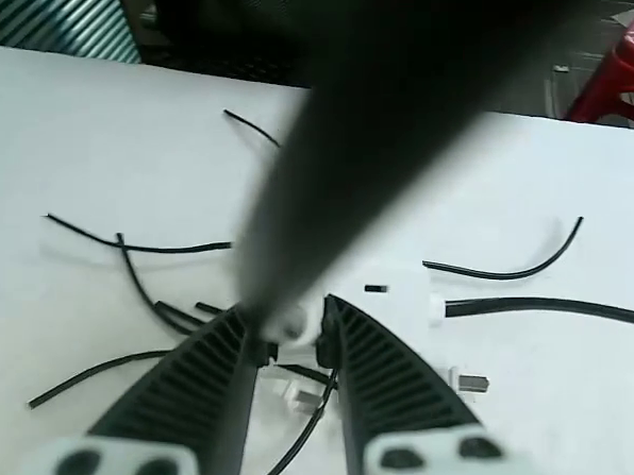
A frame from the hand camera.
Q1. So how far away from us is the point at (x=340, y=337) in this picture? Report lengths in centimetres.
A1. It's roughly 11.5 centimetres from the lens.

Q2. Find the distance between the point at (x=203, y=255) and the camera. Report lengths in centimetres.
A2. 34.1 centimetres or so.

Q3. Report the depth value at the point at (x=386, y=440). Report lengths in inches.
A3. It's about 3.1 inches away.

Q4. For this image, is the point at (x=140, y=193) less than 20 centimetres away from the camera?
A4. no

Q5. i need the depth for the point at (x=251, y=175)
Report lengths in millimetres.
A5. Somewhere near 383 millimetres.

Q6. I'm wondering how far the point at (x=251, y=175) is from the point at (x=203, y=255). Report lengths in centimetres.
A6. Around 8.0 centimetres, point to point.

